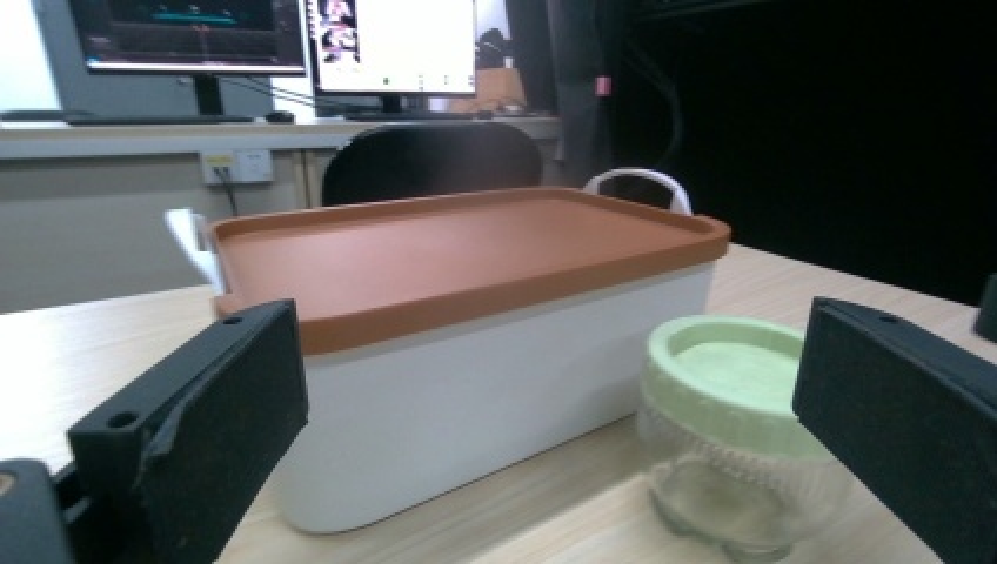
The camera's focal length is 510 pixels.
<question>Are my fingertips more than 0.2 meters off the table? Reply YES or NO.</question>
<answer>NO</answer>
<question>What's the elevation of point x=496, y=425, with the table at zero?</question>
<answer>0.029 meters</answer>
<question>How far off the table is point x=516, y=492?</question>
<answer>0.000 meters</answer>
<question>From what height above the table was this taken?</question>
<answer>0.163 meters</answer>
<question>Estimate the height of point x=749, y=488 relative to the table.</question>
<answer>0.040 meters</answer>
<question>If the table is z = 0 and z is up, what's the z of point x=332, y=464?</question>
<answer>0.037 meters</answer>
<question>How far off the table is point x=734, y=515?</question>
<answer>0.025 meters</answer>
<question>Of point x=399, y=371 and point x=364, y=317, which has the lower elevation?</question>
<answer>point x=399, y=371</answer>
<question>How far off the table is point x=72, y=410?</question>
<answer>0.000 meters</answer>
